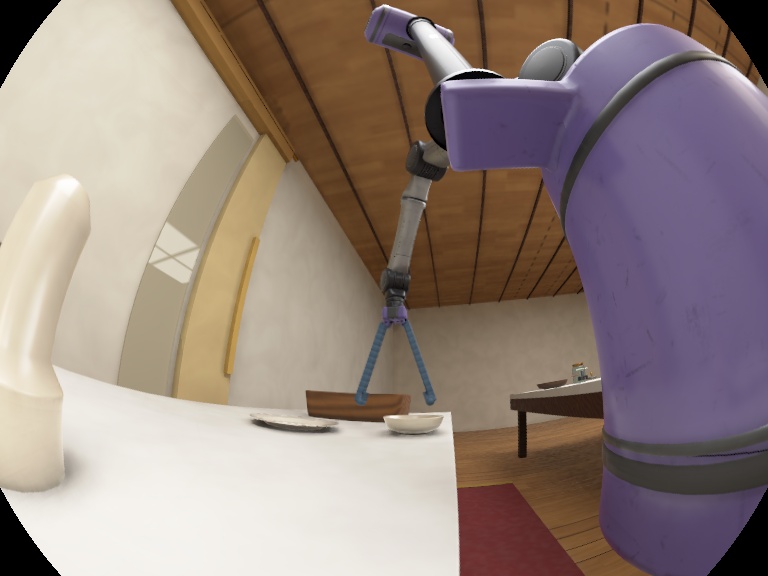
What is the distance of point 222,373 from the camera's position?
1.345 metres

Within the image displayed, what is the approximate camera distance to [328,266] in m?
3.254

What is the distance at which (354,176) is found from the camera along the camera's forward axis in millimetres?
2873

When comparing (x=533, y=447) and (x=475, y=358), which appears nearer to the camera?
(x=533, y=447)

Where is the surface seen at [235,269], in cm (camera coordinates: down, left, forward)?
(-12.6, 100.9, 157.2)

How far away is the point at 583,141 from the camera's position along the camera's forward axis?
12.4cm

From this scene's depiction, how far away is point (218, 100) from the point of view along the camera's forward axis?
1328 millimetres

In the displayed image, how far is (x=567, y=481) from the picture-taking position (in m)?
1.287

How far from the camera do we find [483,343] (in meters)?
6.052

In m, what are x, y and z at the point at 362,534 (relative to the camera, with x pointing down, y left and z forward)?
(0.167, 0.015, 0.120)

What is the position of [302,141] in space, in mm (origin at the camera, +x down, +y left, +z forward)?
(-1553, 864, 2373)

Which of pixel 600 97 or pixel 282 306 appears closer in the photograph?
pixel 600 97

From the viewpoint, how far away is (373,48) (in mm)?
1486

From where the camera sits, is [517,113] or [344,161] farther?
[344,161]

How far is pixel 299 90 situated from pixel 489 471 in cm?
412.5

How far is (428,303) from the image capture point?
6547mm

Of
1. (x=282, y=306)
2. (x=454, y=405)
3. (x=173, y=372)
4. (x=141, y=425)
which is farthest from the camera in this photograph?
(x=454, y=405)

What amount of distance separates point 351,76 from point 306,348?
263.3 cm

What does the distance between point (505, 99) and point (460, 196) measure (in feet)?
10.801

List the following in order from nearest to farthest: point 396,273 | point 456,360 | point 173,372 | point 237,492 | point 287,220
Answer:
1. point 237,492
2. point 396,273
3. point 173,372
4. point 287,220
5. point 456,360

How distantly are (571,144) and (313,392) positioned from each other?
1.251 meters

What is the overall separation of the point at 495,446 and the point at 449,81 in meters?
4.338

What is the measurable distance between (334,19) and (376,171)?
1770mm
